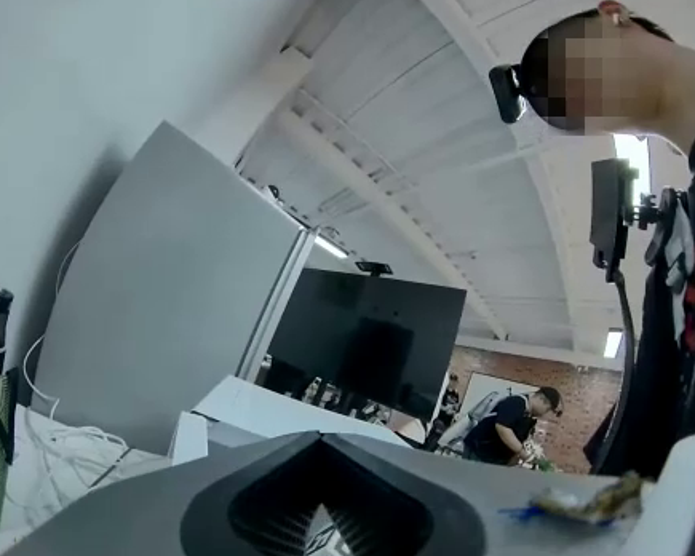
> How far away from the viewer does pixel column 258, row 197 sit? Reply in plain English.
About 0.7 meters.
> Along the camera's optical axis, how much farther is pixel column 449, row 222 than pixel column 261, row 245? Reply in plain English.
1.9 meters farther.
> Which has the lower depth value, pixel column 334, row 350 or pixel column 436, row 400? Reply in plain English.
Pixel column 436, row 400 sits closer.
> Given pixel column 413, row 227 and pixel column 544, row 336, return the one farther from the camera. Reply in plain English.
Pixel column 544, row 336.
> Could you tell me how far apart pixel column 334, row 350 and pixel column 258, row 197 really are? Reply in plain English.
About 1.0 meters apart.
